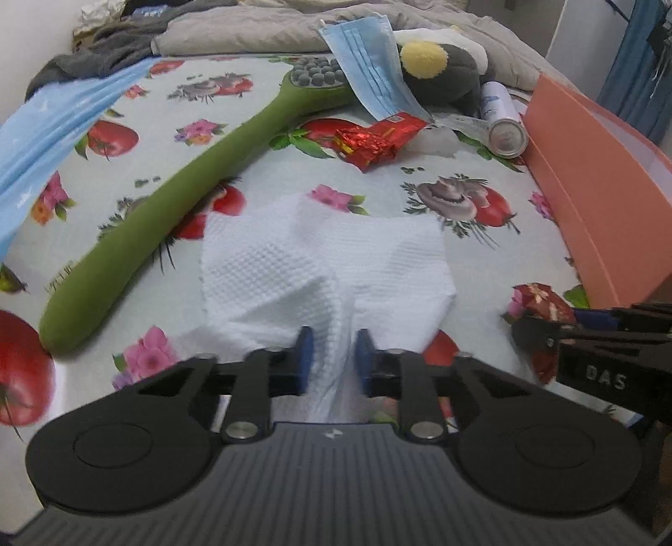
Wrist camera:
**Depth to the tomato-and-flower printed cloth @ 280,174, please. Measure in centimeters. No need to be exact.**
26 cm

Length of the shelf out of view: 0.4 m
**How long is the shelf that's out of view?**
The shelf is 0.4 m long.

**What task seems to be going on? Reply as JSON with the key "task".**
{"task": "handling a white paper towel with the gripper"}

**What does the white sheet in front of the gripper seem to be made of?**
It seems to be made of soft, textured paper, like a paper towel.

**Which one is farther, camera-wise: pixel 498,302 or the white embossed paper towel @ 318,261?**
Pixel 498,302

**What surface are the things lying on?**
They are lying on a white covering printed with vegetables and flowers.

